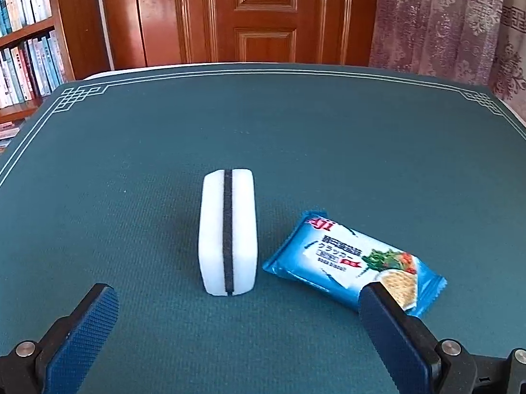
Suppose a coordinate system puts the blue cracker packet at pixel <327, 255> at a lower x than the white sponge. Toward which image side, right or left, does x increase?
left

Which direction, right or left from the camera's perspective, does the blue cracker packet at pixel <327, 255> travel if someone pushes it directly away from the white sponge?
right

